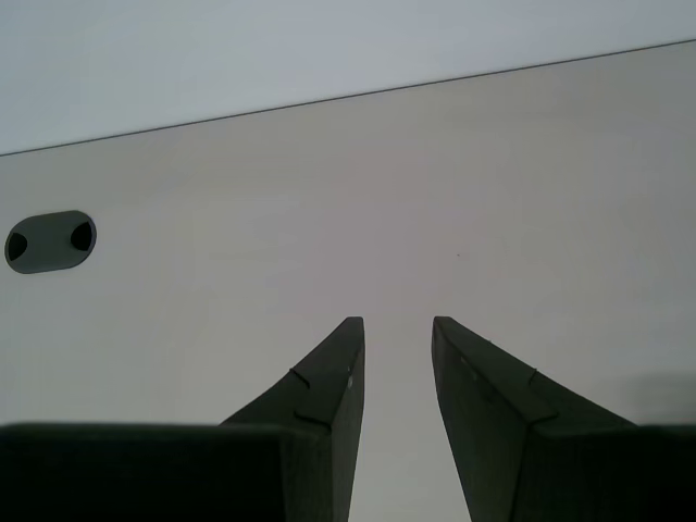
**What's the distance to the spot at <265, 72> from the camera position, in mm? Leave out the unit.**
411

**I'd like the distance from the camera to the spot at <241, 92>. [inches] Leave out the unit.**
17.1

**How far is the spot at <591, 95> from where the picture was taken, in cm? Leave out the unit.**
40.7

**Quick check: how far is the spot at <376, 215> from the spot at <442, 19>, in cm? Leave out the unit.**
18.0

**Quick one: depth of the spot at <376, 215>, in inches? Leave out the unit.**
16.2

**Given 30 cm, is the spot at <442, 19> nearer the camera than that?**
no

